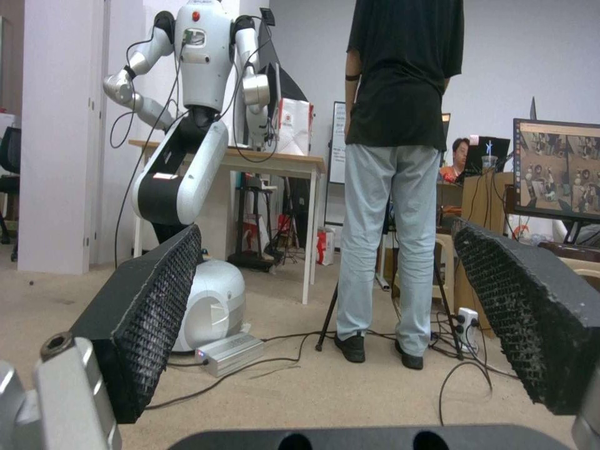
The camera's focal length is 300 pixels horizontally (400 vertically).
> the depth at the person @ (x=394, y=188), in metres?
1.25 meters
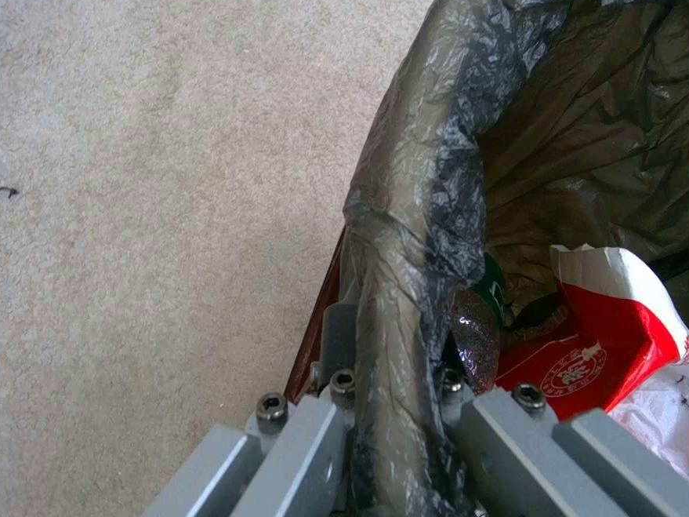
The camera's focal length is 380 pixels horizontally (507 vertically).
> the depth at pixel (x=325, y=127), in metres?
0.45 meters
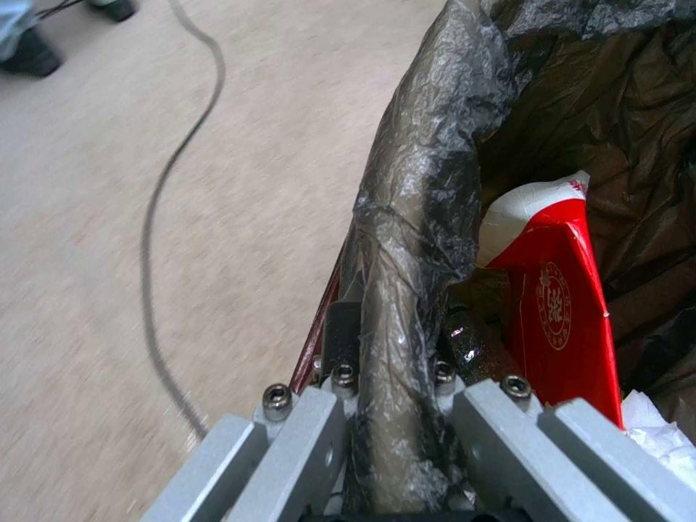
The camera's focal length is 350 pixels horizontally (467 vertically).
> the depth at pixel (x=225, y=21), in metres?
0.86 meters
